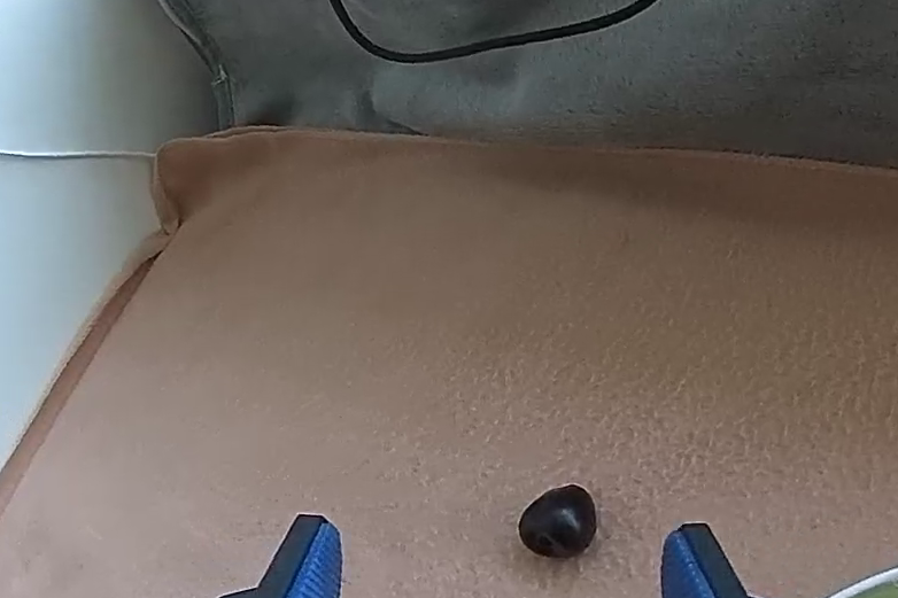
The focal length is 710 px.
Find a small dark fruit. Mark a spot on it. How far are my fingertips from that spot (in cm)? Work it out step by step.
Where the fingertips would meet: pixel (498, 553), depth ≈ 12.9 cm
Small dark fruit: pixel (562, 519), depth ≈ 21.3 cm
Ahead = object depth - fingertip depth = 21.3 - 12.9 = 8.4 cm
Right of the fingertips ≈ 2.0 cm
Down from the fingertips ≈ 1.3 cm
Total distance = sqrt(ahead^2 + right^2 + down^2) = sqrt(8.4^2 + 2.0^2 + 1.3^2) = 8.7 cm
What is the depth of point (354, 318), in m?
0.320
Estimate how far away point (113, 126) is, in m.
0.381
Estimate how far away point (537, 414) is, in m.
0.257
